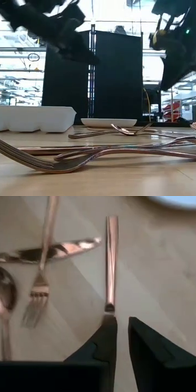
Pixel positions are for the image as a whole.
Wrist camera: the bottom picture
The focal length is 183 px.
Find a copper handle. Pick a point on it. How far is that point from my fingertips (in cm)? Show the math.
Where the fingertips would meet: at (124, 322), depth ≈ 10.9 cm
Copper handle: at (110, 259), depth ≈ 21.5 cm
Forward = object depth − fingertip depth = 21.5 − 10.9 = 10.6 cm
Right of the fingertips ≈ -0.5 cm
Down from the fingertips ≈ -5.7 cm
Straight-line distance = √(forward² + right² + down²) = √(10.6² + (-0.5)² + (-5.7)²) = 12.0 cm
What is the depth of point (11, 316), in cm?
20.4
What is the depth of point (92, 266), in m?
0.214
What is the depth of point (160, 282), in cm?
21.2
